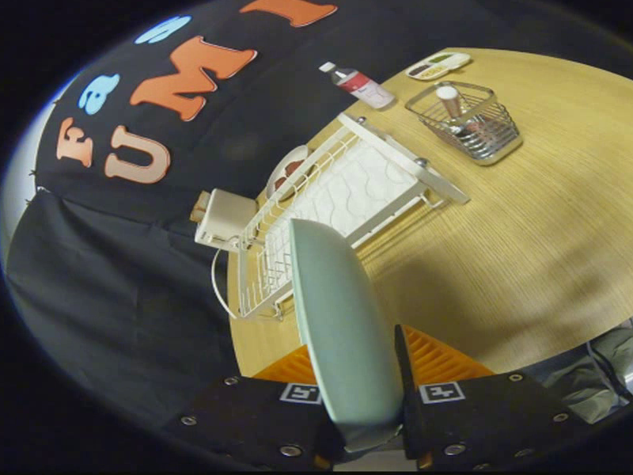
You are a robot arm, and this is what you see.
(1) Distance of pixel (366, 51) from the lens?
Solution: It's 525 millimeters away.
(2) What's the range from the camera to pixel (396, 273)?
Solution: Pixel (396, 273) sits about 280 millimeters away.
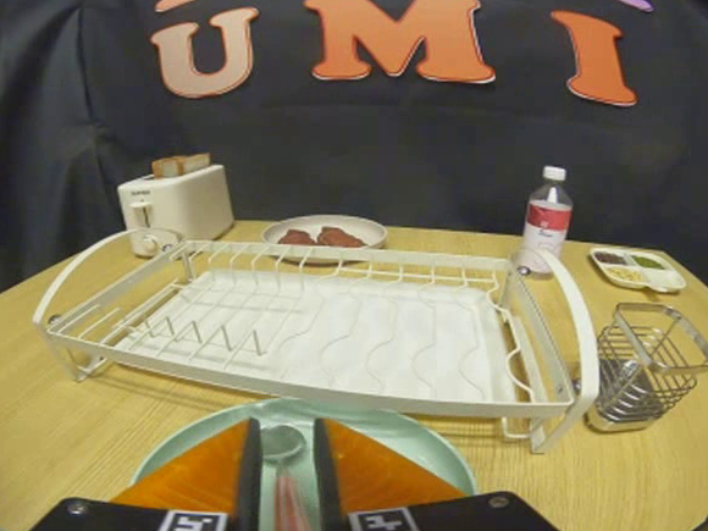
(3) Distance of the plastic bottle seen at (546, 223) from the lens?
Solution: It's 501 millimeters away.
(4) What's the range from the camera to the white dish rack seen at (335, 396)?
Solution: The white dish rack seen at (335, 396) sits about 242 millimeters away.
